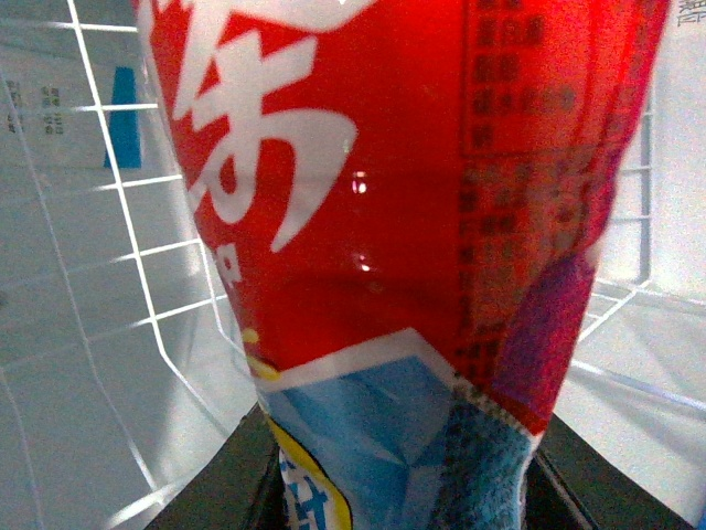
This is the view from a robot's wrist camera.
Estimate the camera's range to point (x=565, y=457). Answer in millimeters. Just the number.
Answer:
70
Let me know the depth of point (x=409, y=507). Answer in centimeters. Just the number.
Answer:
6.2
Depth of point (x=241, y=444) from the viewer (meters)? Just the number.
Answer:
0.073
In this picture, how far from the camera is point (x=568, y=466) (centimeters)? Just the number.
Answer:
6.9
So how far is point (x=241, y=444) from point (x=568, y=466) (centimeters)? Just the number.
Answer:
5.3
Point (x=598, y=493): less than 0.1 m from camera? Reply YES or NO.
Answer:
YES
